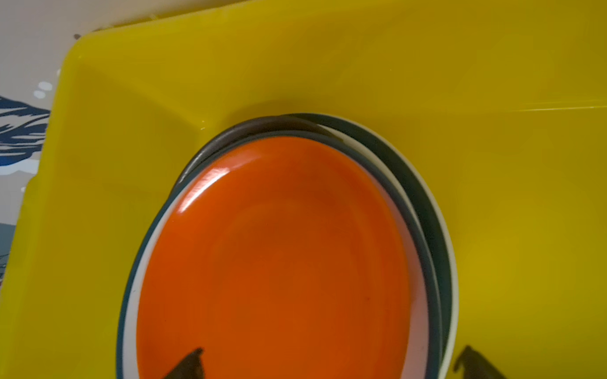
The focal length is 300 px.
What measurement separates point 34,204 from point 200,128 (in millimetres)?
109

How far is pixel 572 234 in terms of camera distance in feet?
0.468

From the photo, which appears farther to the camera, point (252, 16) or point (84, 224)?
point (84, 224)

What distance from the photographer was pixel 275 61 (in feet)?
0.510

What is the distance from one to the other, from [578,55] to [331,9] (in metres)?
0.106

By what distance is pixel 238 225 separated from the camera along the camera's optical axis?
0.550 feet

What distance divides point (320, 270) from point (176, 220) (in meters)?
0.080

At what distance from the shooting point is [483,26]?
0.369ft

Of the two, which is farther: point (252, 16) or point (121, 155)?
point (121, 155)

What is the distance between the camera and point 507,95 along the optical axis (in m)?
0.150

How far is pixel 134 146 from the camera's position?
209 mm

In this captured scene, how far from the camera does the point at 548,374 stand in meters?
0.136

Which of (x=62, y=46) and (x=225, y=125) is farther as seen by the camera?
(x=225, y=125)

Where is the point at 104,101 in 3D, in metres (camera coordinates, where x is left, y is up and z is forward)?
(0.117, 0.049, 0.192)

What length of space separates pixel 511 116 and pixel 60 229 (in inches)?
10.28

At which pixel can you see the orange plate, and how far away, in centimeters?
(278,257), 15.7 centimeters

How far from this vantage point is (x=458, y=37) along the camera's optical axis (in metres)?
0.119

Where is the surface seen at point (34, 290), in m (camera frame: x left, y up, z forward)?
(0.139, -0.050, 0.169)

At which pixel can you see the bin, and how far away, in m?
[553, 74], 0.129 m
